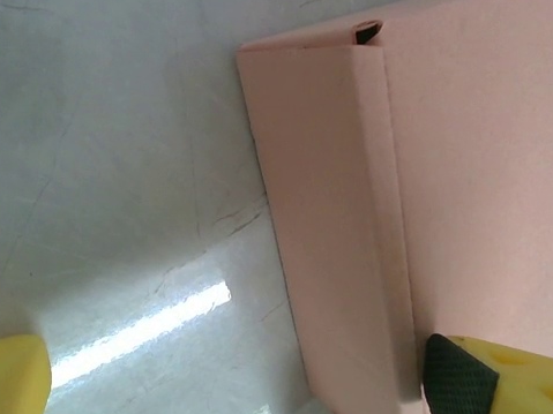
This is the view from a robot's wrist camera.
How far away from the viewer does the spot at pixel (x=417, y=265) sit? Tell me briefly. Somewhere near 8.8 centimeters.
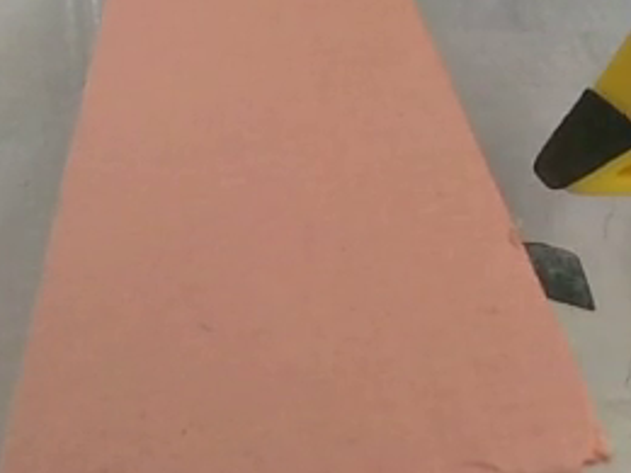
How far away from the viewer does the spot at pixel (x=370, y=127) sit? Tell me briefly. Somewhere near 9.6 centimeters.
